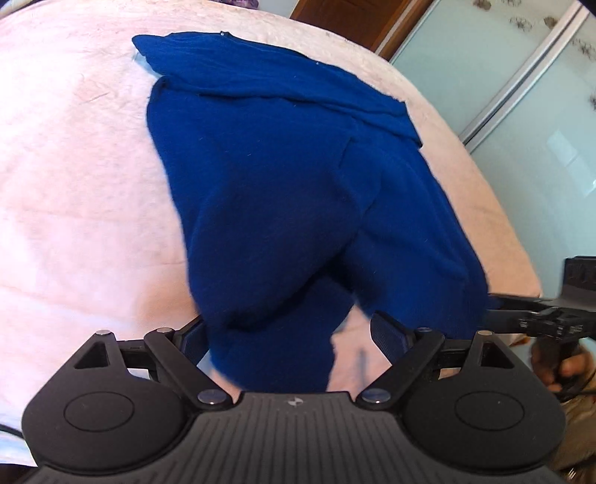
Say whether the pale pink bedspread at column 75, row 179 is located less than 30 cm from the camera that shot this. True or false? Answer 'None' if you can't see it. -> True
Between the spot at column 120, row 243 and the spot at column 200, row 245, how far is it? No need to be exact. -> 5 cm
